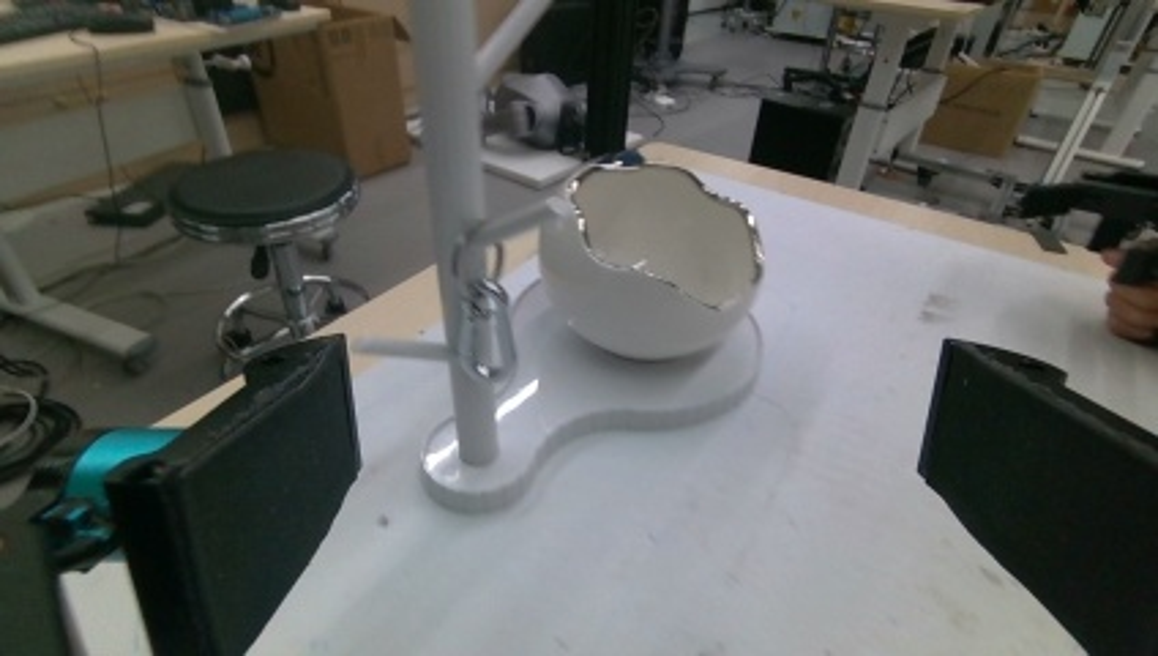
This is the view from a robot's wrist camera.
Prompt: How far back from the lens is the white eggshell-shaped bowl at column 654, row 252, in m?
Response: 0.395

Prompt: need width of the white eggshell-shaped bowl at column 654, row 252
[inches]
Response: 5.2

